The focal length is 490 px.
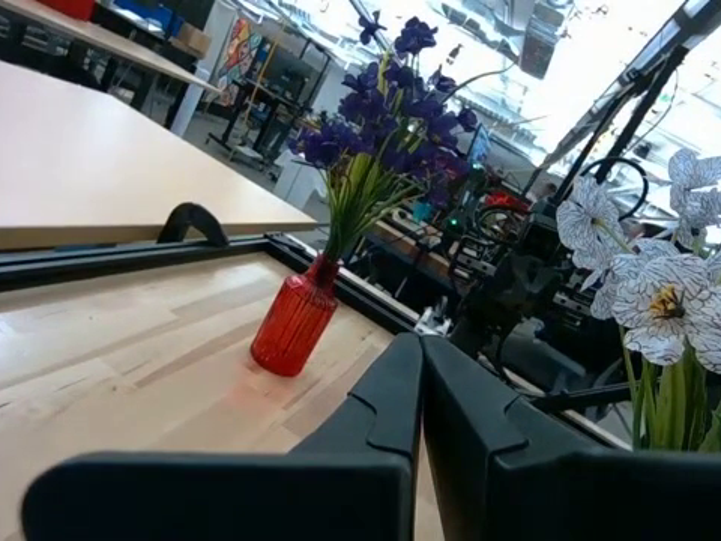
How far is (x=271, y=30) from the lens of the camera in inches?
200.89

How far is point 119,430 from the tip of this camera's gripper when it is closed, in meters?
0.300

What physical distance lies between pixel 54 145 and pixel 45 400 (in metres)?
0.611

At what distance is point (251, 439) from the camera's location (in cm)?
38.9

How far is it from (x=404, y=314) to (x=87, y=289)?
509mm

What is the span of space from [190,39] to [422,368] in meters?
5.126

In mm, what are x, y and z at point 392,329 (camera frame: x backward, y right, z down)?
(-783, 53, 96)

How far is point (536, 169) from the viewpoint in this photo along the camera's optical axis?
5.021 meters

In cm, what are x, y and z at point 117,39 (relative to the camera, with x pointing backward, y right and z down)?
(-313.1, -153.2, -145.9)

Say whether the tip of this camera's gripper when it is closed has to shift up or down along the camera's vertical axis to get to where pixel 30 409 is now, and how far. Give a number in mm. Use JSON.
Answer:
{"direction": "down", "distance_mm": 68}

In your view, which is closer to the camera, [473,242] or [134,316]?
[134,316]

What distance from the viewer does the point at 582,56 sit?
4.572 metres

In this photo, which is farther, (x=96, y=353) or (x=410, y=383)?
(x=96, y=353)

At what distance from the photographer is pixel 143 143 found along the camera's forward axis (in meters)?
1.082

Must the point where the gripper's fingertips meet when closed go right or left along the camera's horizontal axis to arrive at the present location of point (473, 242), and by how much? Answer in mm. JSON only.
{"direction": "right", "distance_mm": 128}

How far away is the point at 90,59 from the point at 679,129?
15.693 ft

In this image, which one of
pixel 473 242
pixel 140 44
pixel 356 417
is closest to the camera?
pixel 356 417

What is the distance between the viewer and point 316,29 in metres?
5.171

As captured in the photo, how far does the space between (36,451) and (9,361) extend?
0.281 ft

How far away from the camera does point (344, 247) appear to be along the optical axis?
0.478 meters

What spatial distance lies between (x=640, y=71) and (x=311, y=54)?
380.4 centimetres

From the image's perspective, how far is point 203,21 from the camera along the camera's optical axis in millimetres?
4626

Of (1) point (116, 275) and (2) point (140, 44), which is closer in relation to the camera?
(1) point (116, 275)

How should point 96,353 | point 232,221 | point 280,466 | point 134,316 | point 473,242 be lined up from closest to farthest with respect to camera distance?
point 280,466 < point 96,353 < point 134,316 < point 473,242 < point 232,221

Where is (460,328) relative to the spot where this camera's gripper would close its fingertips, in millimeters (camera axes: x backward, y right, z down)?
(-663, 146, 73)

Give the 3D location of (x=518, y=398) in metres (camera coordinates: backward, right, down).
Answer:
(-0.073, 0.024, 0.020)

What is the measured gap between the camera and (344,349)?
63.3 centimetres
